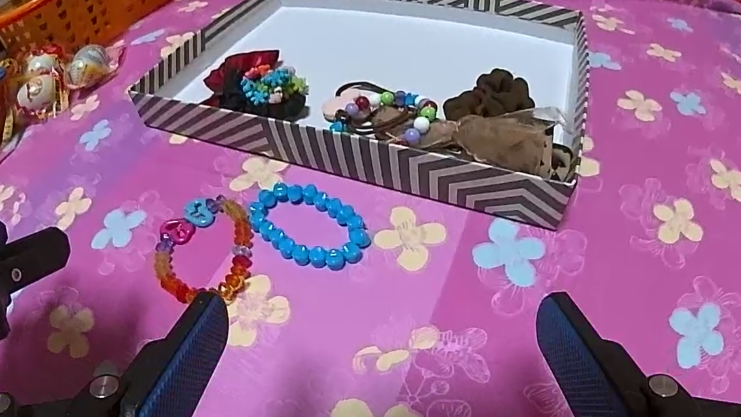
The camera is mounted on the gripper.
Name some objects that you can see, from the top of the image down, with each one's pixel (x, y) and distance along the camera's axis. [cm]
- brown scrunchie: [497, 92], 26.9 cm
- colorful bead bracelet: [355, 116], 27.9 cm
- colorful bead bracelet: [199, 212], 24.5 cm
- blue bead bracelet: [351, 252], 21.3 cm

